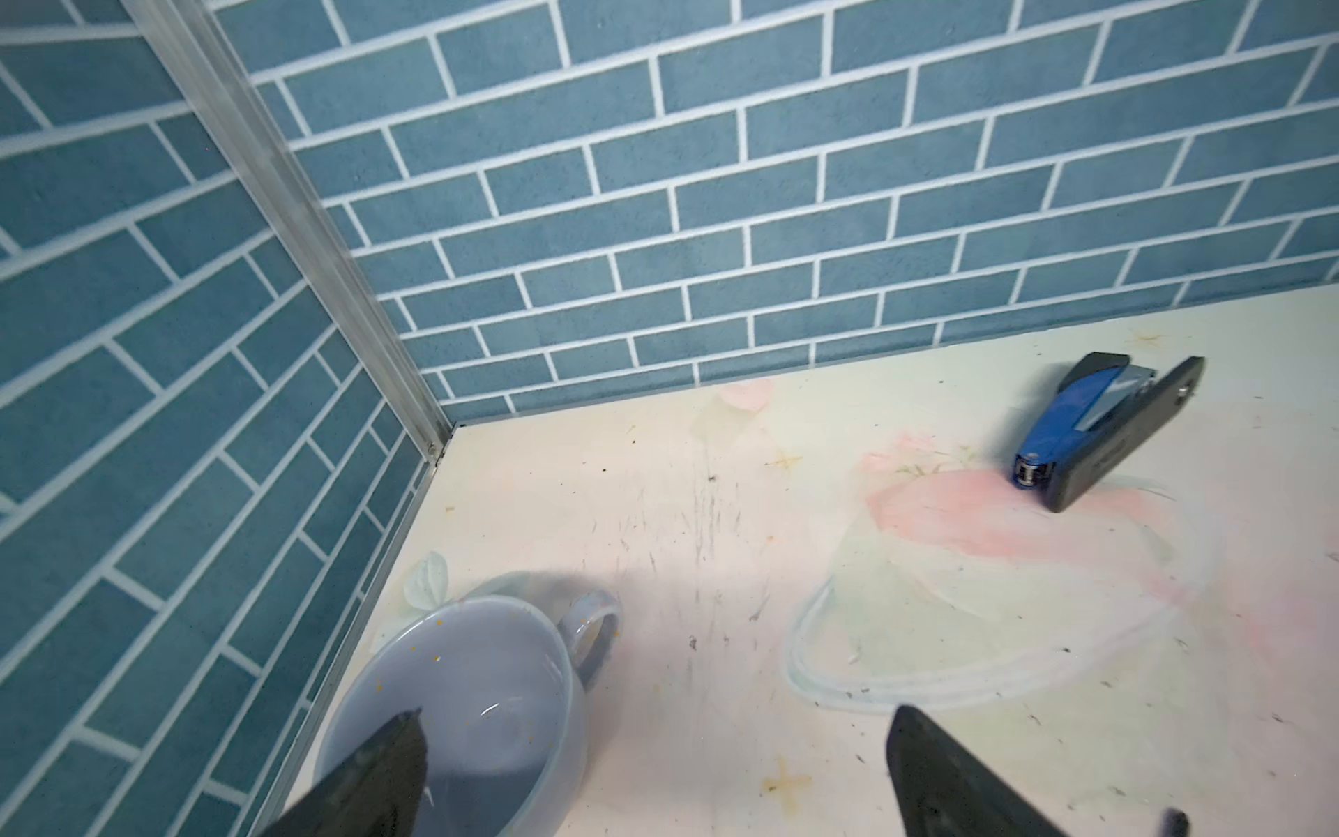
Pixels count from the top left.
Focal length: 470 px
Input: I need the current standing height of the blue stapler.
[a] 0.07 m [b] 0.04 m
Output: b
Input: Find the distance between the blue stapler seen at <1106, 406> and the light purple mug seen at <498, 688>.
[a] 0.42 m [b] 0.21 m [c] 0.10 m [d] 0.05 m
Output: a
